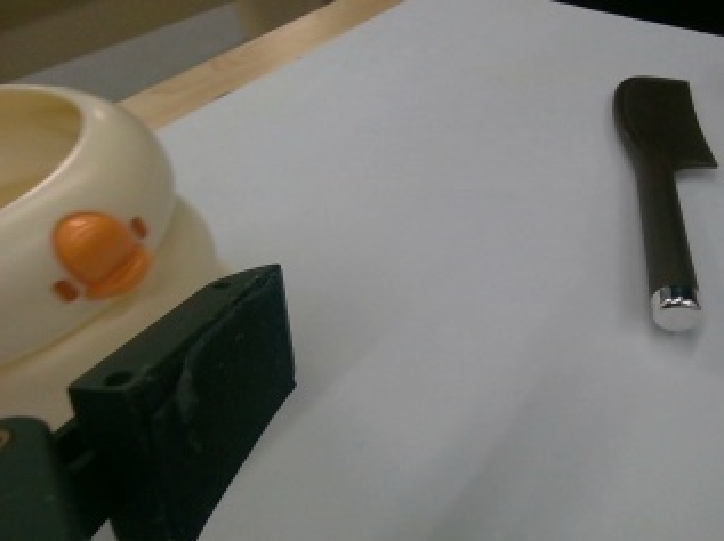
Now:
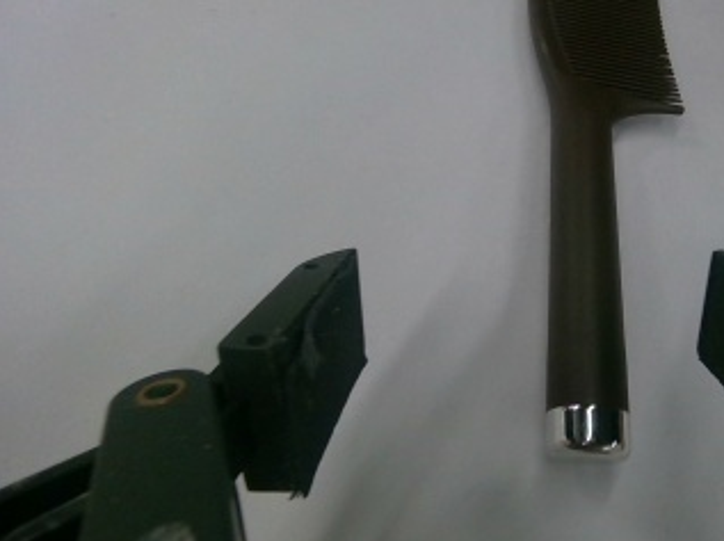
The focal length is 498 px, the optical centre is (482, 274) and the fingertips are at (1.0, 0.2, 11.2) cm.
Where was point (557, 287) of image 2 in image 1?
[649, 240]
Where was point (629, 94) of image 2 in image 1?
[682, 156]
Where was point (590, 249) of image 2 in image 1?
[667, 223]
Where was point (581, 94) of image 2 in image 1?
[653, 155]
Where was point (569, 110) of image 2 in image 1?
[645, 162]
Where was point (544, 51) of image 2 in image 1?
[626, 136]
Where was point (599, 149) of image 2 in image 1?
[667, 180]
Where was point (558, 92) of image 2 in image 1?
[637, 156]
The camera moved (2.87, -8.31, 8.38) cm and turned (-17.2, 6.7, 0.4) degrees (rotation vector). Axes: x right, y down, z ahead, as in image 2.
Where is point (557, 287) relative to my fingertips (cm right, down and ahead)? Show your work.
In image 1: (649, 240)
Lens distortion: small
Corrected for the turn = (649, 240) rotated by (17.2, -6.7, -0.4) degrees = (594, 84)
Parallax in y = 84 − 287 = -203 px
Pixels from centre = 84 − 274 = -190 px
Depth = (focal length × move down − pixels from centre × move ahead) / parallax = (498 × (-8.31) − (-190) × 8.38) / (-203) = (-4138.38 − (-1592.2)) / (-203) = -2546.18 / (-203) = 12.5 cm
Right of the camera = (x − centre x) × depth / focal length = (557 − 482) × 12.5 / 498 = 1.9 cm
Down from the camera = (y − centre y) × depth / focal length = (287 − 274) × 12.5 / 498 = 0.3 cm
From the fingertips = (right, down, depth) − fingertips = (1.9, 0.3, 12.5) − (1.0, 0.2, 11.2) = (0.9, 0.1, 1.3) cm
Between the fingers? maybe
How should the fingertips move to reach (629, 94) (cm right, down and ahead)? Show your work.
In image 1: (682, 156)
Lens distortion: small
Corrected for the turn = (682, 156) rotated by (17.2, -6.7, -0.4) degrees = (636, -12)
Parallax in y = -12 − 94 = -106 px
Pixels from centre = -12 − 274 = -286 px
Depth = (focal length × move down − pixels from centre × move ahead) / parallax = (498 × (-8.31) − (-286) × 8.38) / (-106) = (-4138.38 − (-2396.68)) / (-106) = -1741.7 / (-106) = 16.4 cm
Right of the camera = (x − centre x) × depth / focal length = (629 − 482) × 16.4 / 498 = 4.8 cm
Down from the camera = (y − centre y) × depth / focal length = (94 − 274) × 16.4 / 498 = -5.9 cm
From the fingertips = (right, down, depth) − fingertips = (4.8, -5.9, 16.4) − (1.0, 0.2, 11.2) = (3.8, -6.1, 5.2) cm
Between the fingers? no
